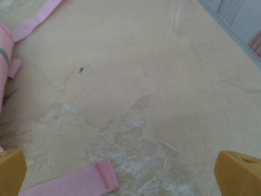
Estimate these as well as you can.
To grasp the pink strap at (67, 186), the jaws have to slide left.
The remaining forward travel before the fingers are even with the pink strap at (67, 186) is 1.6 inches.
